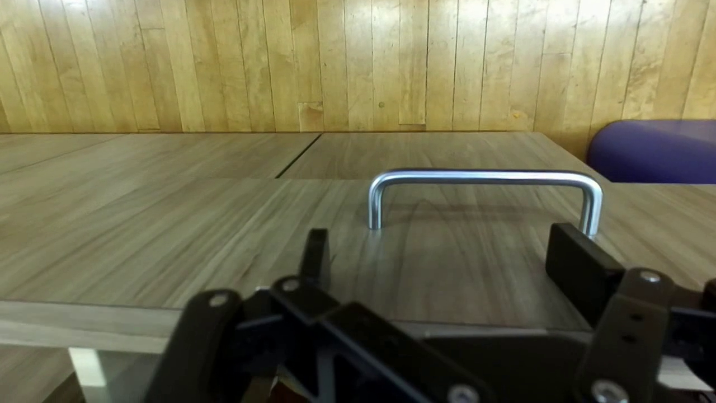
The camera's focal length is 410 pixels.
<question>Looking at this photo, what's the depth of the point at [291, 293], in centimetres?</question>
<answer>10.8 centimetres from the camera.</answer>
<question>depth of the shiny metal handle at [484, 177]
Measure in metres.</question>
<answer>Roughly 0.196 metres from the viewpoint.</answer>
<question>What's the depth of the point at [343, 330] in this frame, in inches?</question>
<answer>3.4 inches from the camera.</answer>
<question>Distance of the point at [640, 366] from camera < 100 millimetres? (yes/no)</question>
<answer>Yes.</answer>
